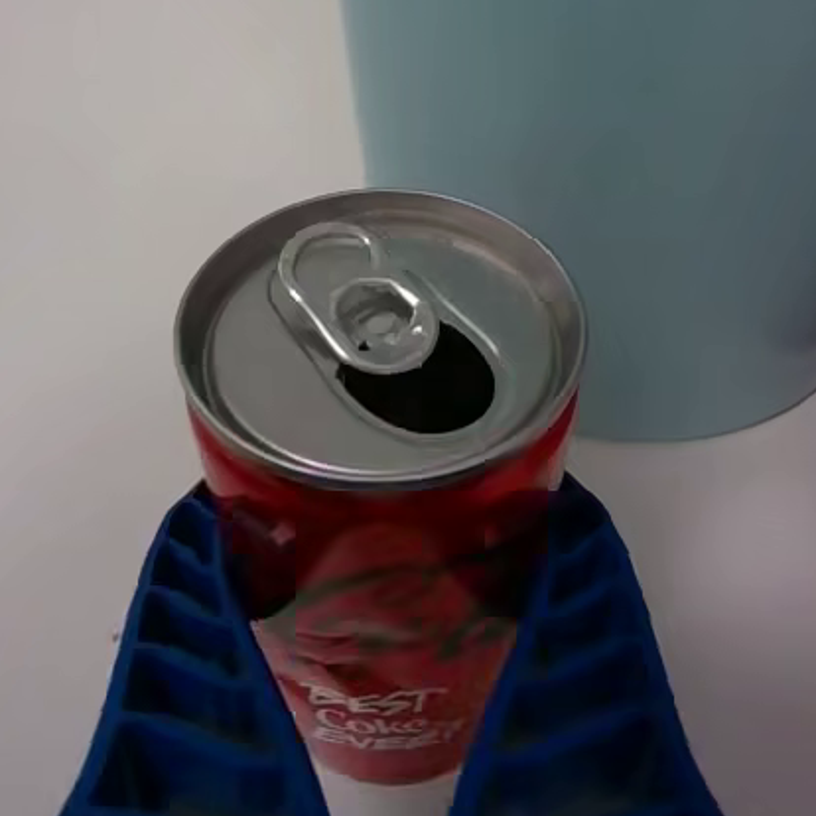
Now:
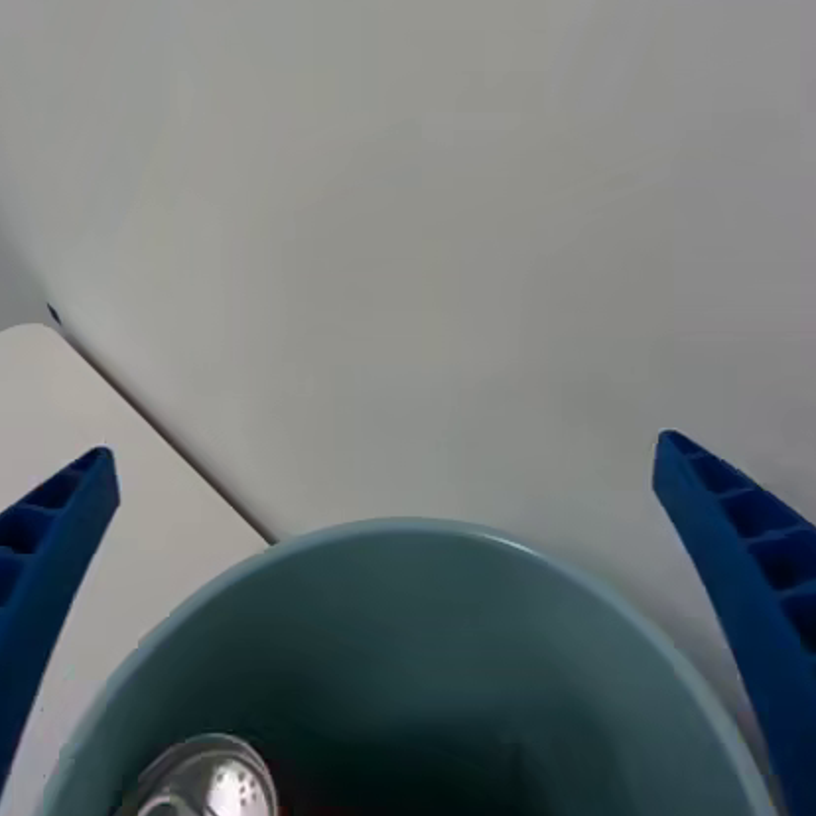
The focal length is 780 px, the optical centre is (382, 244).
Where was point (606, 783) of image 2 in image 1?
out of view
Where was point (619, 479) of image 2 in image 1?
out of view
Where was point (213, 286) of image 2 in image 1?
out of view
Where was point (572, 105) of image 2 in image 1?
out of view
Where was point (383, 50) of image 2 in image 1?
out of view
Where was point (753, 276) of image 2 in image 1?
out of view
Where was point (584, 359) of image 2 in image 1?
out of view
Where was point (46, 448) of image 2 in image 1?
out of view
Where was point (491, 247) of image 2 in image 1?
out of view
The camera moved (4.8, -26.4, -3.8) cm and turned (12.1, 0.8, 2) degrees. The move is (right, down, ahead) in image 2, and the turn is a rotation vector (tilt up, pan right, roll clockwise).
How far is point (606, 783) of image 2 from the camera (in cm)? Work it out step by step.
Match in image 1: out of view, so can't triangulate
Estimated depth ~ 23.8 cm
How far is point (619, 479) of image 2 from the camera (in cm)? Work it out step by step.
Match in image 1: out of view, so can't triangulate
Estimated depth ~ 23.7 cm
